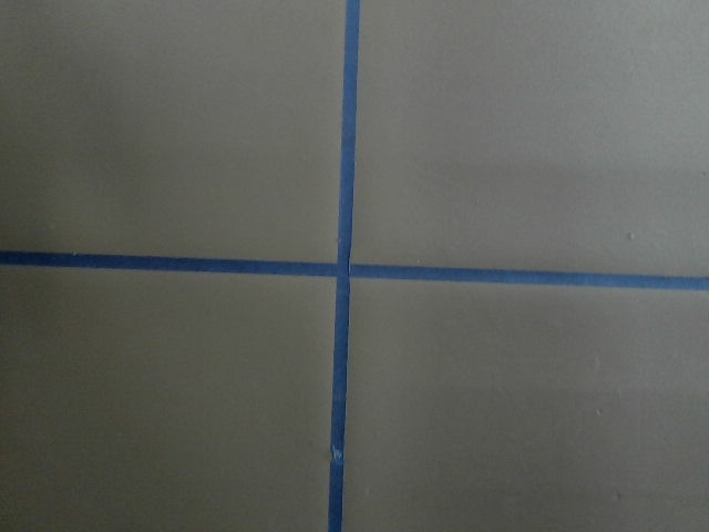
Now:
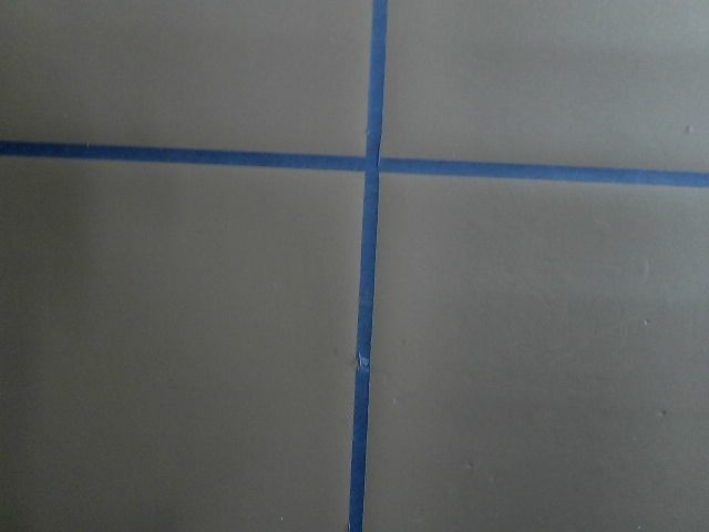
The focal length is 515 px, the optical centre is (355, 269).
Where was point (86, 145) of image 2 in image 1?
[73, 254]
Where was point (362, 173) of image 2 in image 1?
[334, 278]
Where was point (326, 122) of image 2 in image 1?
[300, 232]
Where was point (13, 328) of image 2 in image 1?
out of view
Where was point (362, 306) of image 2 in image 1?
[336, 402]
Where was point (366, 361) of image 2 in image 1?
[339, 454]
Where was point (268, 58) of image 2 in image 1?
[246, 173]
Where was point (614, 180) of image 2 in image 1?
[564, 282]
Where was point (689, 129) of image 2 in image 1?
[631, 235]
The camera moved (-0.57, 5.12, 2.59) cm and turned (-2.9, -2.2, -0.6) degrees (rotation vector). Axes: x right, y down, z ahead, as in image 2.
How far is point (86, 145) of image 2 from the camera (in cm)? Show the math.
In image 1: (73, 254)
Lens distortion: small
Without the rotation = (73, 254) rotated by (2.9, 2.2, 0.6) degrees = (98, 226)
Parallax in y = 226 - 145 = 81 px
Pixels from centre = 226 - 269 = -43 px
Depth = (focal length × move down - pixels from centre × move ahead) / parallax = (515 × 5.12 - (-43) × 2.59) / 81 = (2636.8 - (-111.37)) / 81 = 2748.17 / 81 = 33.9 cm
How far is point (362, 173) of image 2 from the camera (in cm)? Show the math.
In image 1: (334, 278)
Lens distortion: small
Without the rotation = (334, 278) rotated by (2.9, 2.2, 0.6) degrees = (354, 252)
Parallax in y = 252 - 173 = 79 px
Pixels from centre = 252 - 269 = -17 px
Depth = (focal length × move down - pixels from centre × move ahead) / parallax = (515 × 5.12 - (-17) × 2.59) / 79 = (2636.8 - (-44.03)) / 79 = 2680.83 / 79 = 33.9 cm
